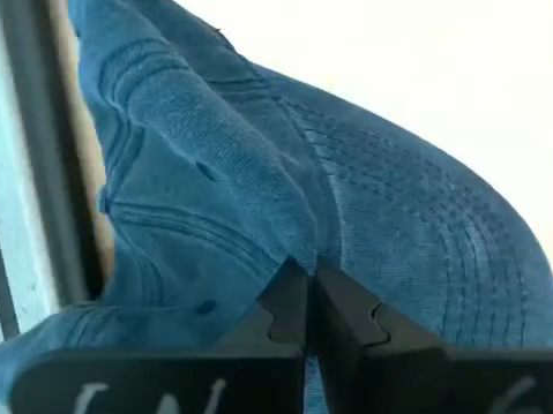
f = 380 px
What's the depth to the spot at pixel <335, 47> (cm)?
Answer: 14.5 cm
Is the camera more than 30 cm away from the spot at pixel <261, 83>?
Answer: Nope
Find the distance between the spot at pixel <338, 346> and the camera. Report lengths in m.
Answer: 0.072 m
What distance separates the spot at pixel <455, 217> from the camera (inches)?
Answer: 4.9 in
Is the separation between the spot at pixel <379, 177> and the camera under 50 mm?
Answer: Nope
